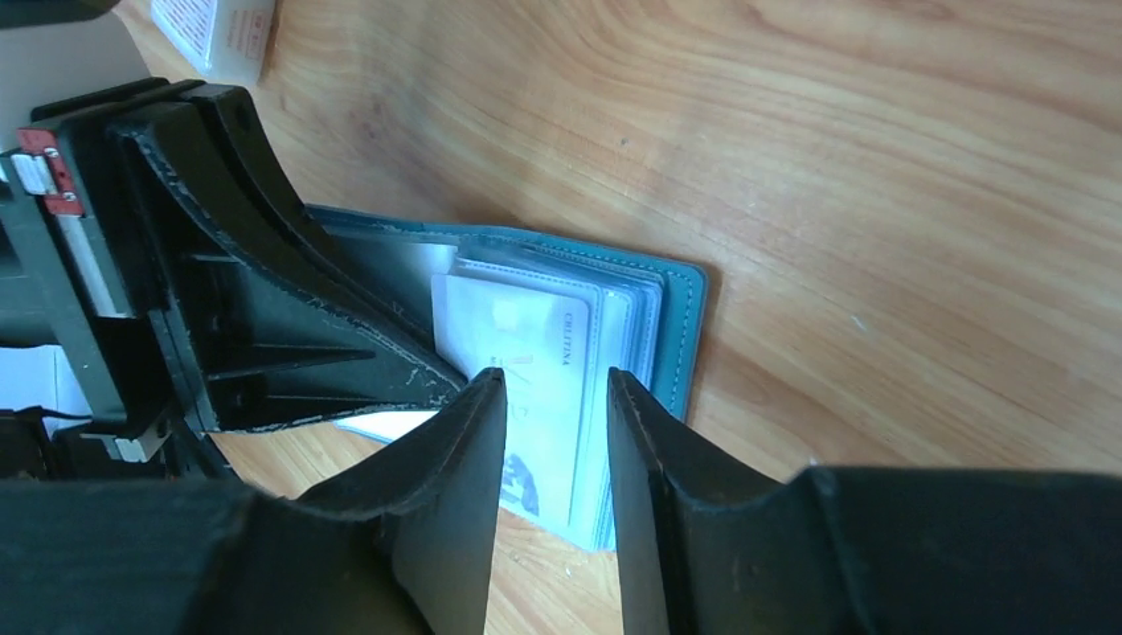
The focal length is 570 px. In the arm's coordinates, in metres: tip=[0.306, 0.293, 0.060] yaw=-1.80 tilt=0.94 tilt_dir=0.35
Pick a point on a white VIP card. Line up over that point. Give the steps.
White VIP card: at (508, 327)
Going straight down, the gripper lands at: (587, 364)
Error right in the image: about -0.027 m
Error up in the image: about 0.009 m
Image right, in the arm's axes = (cos(yaw), sin(yaw)) = (cos(-1.80), sin(-1.80)) = (-0.227, -0.974)
Image up, in the arm's axes = (-sin(yaw), cos(yaw)) = (0.974, -0.227)
Move = error right * image right + error up * image up = -0.027 * (-0.227, -0.974) + 0.009 * (0.974, -0.227) = (0.015, 0.024) m
Goal = tip + move = (0.306, 0.293) + (0.015, 0.024) = (0.321, 0.317) m
Distance to move = sqrt(0.015^2 + 0.024^2) = 0.028 m
Lined up before the move (within 0.02 m)? 0.028 >= 0.02, so no
